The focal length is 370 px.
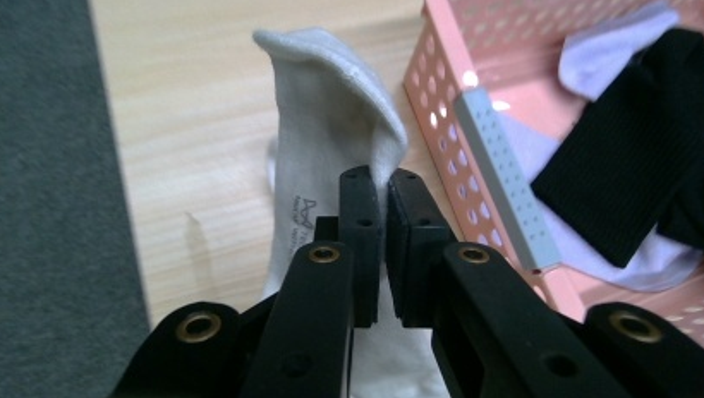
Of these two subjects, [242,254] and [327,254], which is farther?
[242,254]

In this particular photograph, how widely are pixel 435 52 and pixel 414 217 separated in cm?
13.7

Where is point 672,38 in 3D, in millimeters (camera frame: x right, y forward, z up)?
(219, 254, 110)

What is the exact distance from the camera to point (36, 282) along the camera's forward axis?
762 millimetres

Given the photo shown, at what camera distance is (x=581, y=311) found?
13.9 centimetres

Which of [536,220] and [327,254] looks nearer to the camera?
[327,254]

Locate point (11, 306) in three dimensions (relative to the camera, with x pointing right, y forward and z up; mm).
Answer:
(-688, 747, -217)

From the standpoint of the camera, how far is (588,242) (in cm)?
23.2

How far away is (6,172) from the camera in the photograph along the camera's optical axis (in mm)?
809

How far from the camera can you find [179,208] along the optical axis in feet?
0.695

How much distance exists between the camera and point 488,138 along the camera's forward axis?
15.2 centimetres

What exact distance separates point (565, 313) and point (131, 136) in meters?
0.239

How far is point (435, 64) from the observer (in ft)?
0.648

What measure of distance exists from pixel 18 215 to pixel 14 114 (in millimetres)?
242

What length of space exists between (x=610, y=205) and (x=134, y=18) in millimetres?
326

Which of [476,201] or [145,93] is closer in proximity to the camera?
[476,201]

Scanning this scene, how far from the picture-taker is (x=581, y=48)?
25.0cm

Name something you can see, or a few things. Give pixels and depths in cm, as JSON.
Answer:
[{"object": "white sock", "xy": [332, 148], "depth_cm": 12.6}]
